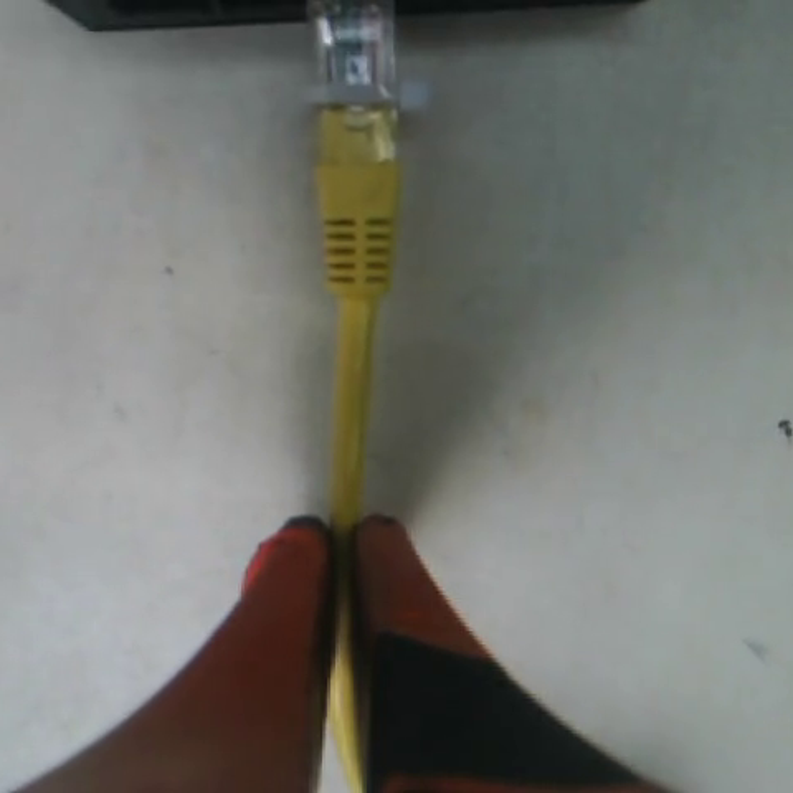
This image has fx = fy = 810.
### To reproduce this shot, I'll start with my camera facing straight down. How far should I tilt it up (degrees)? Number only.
14

